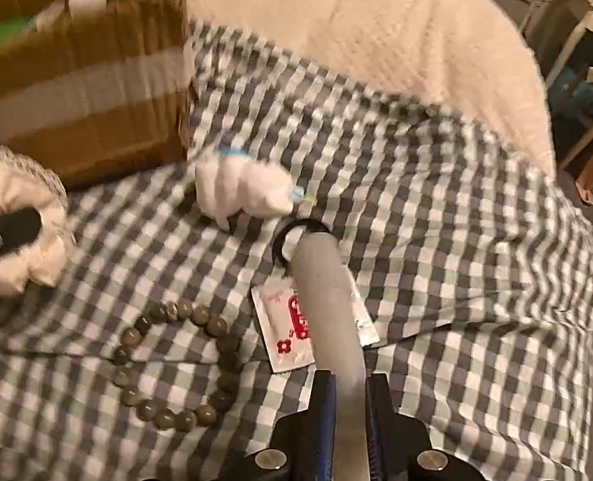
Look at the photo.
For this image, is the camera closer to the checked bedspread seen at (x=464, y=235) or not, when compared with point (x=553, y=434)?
no

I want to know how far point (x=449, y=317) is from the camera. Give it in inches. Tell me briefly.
From the viewpoint of this photo, point (x=449, y=317) is 8.4 inches away.

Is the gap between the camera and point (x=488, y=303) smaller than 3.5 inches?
no

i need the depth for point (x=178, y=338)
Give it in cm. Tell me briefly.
From the lens, point (x=178, y=338) is about 21.9 centimetres away.

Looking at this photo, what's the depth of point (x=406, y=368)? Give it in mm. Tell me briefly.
The estimated depth of point (x=406, y=368) from the camera is 207 millimetres.

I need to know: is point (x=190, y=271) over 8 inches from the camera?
yes

